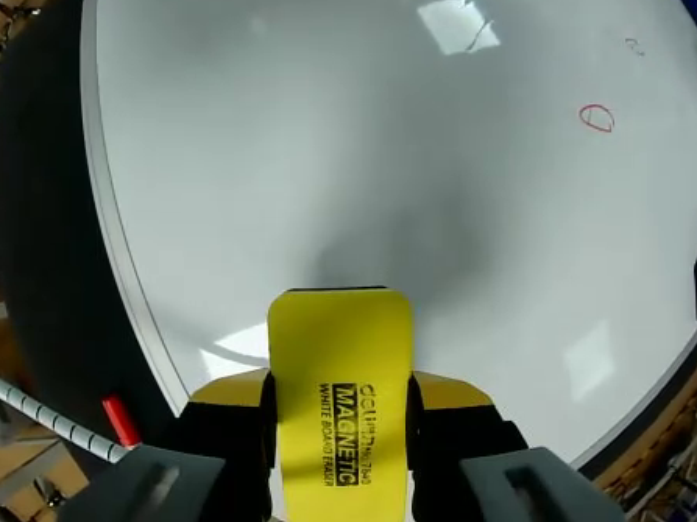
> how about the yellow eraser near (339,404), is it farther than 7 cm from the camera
yep
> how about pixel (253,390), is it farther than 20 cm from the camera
nope
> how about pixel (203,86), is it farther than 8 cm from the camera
yep
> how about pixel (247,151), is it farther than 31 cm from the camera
nope
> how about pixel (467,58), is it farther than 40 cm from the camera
nope
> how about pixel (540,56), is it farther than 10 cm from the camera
yep
